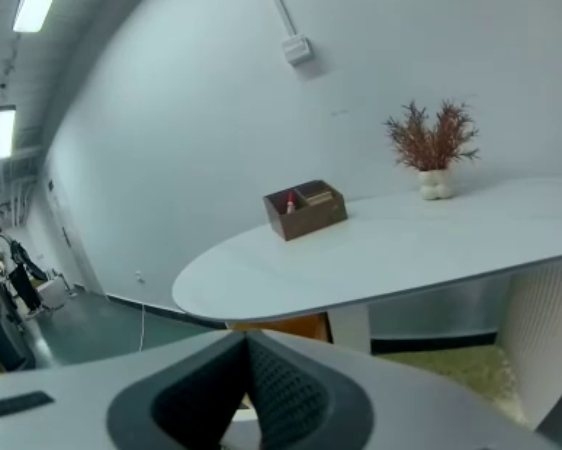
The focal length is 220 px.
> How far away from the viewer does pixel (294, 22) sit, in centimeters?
64.7cm
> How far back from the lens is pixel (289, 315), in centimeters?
30.9cm
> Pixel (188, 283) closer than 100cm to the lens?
yes
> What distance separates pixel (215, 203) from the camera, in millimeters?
1067mm
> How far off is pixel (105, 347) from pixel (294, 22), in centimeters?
254.3cm
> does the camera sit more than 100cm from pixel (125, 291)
yes
